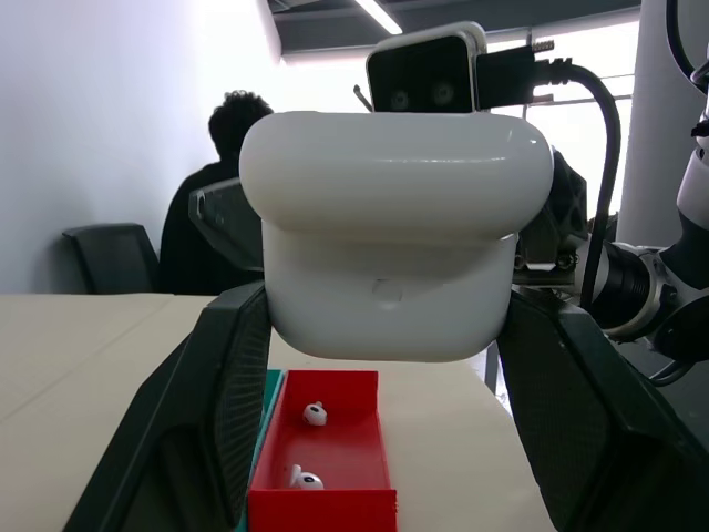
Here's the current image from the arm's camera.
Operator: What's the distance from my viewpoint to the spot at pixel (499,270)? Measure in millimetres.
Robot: About 83 mm from the camera.
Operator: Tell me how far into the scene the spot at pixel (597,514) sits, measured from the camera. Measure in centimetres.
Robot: Its depth is about 6.3 cm.
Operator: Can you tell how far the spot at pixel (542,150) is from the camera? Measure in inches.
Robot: The spot at pixel (542,150) sits about 2.8 in away.
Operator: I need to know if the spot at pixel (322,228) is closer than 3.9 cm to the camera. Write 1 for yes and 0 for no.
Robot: 0
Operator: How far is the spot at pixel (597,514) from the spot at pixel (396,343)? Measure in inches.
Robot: I get 1.7 in.
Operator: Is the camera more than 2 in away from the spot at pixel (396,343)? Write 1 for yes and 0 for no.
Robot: 1
